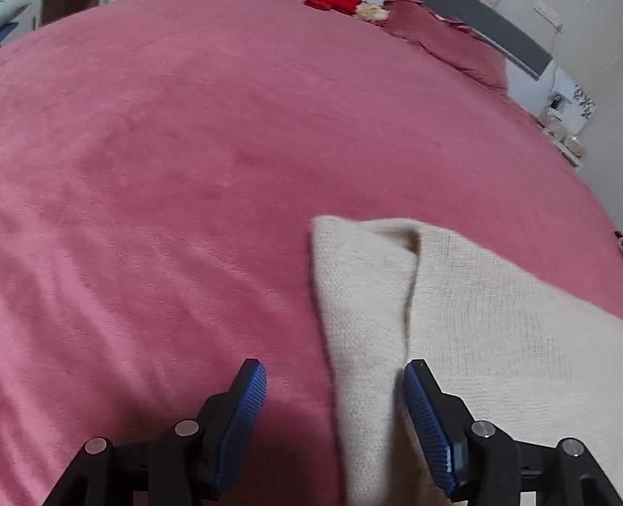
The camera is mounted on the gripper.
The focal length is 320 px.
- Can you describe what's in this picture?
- A black gripper with blue ridged pads reaches toward a folded cream knit fabric lying on a large pink bedcover, with a pink pillow and a dark grey headboard-like panel in the background.
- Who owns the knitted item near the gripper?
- Can't tell from the photo.
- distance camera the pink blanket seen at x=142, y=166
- 19.4 centimetres.
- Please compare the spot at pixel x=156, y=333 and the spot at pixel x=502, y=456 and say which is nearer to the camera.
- The spot at pixel x=502, y=456.
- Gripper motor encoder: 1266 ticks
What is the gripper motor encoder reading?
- 1266 ticks.
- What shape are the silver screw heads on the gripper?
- Round.
